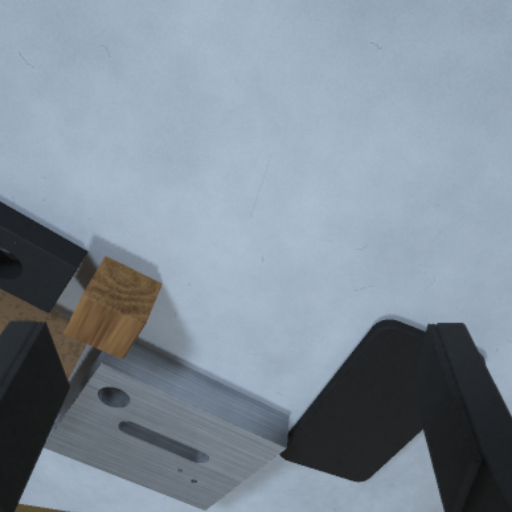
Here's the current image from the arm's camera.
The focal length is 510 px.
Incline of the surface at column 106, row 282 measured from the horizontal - 90°
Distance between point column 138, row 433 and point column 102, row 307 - 12.1cm
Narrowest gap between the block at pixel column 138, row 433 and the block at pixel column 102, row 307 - 1.9cm
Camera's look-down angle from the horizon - 53°
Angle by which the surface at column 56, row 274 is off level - 0°
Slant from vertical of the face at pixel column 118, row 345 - 90°
